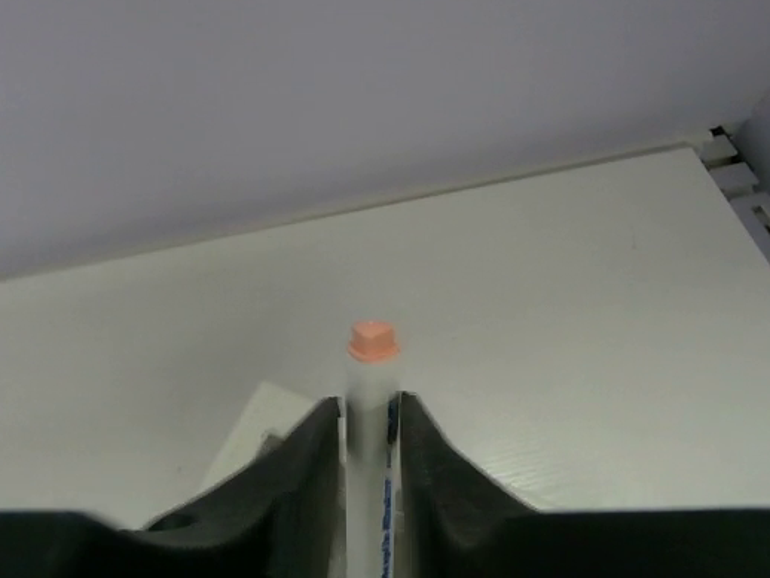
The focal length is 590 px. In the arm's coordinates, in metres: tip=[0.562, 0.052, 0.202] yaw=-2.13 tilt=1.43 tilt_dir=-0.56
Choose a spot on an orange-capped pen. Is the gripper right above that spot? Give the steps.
Orange-capped pen: at (373, 482)
Spot straight below the gripper: (368, 411)
Gap right in the image ≈ 0.000 m
Gap up in the image ≈ -0.014 m
Image right, in the arm's axes = (cos(yaw), sin(yaw)) = (cos(-2.13), sin(-2.13)) = (-0.531, -0.848)
Image up, in the arm's axes = (-sin(yaw), cos(yaw)) = (0.848, -0.531)
Move = gap right * image right + gap up * image up = 0.000 * (-0.531, -0.848) + (-0.014) * (0.848, -0.531) = (-0.012, 0.007) m
Goal = tip + move = (0.562, 0.052) + (-0.012, 0.007) = (0.550, 0.059) m
Distance to move = sqrt((-0.012)^2 + 0.007^2) = 0.014 m
Lined up (within 0.02 m)? 0.014 < 0.02, so yes
